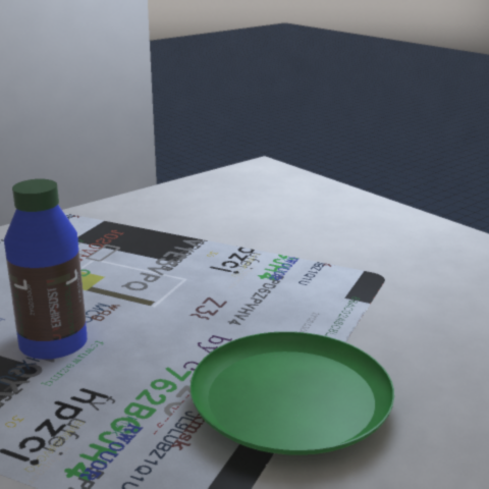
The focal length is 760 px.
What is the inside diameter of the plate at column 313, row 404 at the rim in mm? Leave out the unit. 130
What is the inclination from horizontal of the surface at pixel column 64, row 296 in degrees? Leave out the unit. 90
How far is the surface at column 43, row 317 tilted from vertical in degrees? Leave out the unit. 0
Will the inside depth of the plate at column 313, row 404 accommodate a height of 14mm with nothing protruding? no
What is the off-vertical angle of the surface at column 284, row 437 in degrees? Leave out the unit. 90
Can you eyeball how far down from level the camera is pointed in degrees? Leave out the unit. 24
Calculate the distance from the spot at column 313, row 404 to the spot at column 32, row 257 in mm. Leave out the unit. 211
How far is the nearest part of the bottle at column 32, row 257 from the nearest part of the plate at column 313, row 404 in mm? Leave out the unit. 98
